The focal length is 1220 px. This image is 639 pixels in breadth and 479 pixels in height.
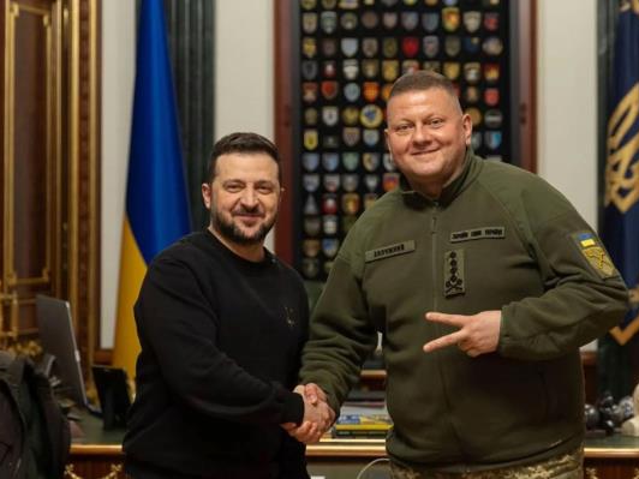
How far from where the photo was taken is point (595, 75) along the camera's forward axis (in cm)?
501

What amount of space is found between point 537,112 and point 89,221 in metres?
1.91

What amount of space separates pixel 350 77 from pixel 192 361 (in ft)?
9.59

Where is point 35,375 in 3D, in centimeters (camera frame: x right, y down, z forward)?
(-77, 37, 332)

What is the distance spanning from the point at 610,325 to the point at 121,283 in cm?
276

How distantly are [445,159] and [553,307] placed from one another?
385mm

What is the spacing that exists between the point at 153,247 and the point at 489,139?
1.49 m

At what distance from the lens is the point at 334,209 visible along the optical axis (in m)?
5.23

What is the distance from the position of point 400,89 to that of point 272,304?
53 cm

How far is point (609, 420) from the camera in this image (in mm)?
3876

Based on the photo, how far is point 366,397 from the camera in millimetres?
4178

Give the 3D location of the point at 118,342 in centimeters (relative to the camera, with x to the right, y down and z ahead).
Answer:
(-78, 40, 473)

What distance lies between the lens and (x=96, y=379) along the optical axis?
12.7 feet

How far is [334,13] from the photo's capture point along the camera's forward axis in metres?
5.16

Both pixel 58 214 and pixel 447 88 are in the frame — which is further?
pixel 58 214

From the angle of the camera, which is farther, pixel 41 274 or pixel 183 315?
pixel 41 274

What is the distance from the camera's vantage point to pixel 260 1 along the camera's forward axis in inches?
201

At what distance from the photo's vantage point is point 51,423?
10.9ft

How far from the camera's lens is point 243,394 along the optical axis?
2447mm

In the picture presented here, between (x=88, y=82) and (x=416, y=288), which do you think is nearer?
(x=416, y=288)

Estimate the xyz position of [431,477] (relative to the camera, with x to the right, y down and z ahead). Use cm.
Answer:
(23, 49, 251)
